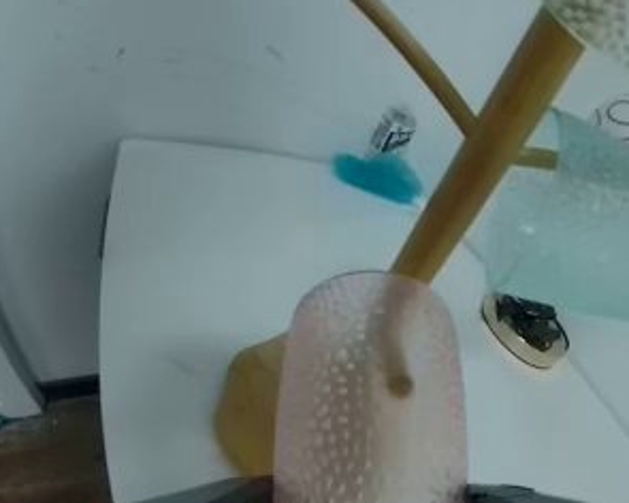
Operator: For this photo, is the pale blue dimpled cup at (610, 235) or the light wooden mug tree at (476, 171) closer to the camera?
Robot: pale blue dimpled cup
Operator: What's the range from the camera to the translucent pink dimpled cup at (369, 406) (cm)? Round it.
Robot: 8
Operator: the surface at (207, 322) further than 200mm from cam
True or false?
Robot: True
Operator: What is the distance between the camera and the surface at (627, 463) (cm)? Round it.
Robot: 25
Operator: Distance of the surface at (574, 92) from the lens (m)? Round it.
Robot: 0.42
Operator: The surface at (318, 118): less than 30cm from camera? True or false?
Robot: False
